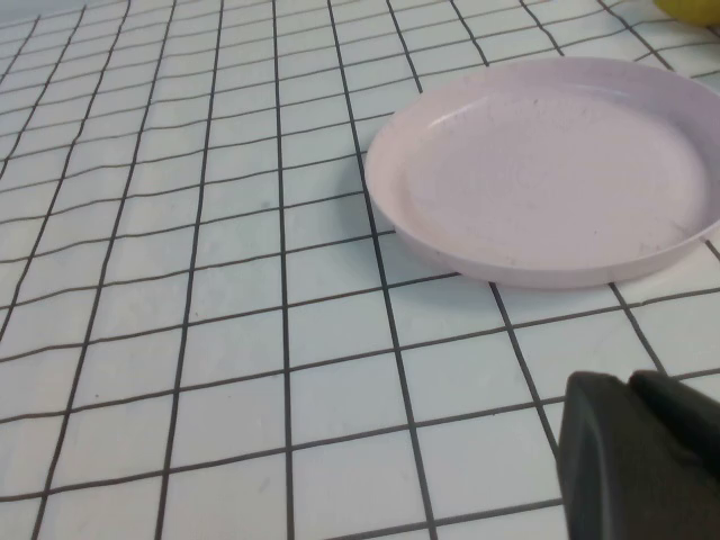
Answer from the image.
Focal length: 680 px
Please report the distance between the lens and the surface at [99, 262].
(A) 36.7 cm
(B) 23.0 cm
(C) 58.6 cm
(A) 36.7 cm
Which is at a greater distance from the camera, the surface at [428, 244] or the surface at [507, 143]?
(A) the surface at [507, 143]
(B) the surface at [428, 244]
(A) the surface at [507, 143]
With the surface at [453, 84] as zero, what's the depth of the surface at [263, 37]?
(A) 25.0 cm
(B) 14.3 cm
(B) 14.3 cm
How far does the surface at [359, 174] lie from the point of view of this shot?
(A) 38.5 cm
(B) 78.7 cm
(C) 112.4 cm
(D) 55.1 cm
(A) 38.5 cm
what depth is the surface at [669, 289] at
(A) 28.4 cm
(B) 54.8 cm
(A) 28.4 cm
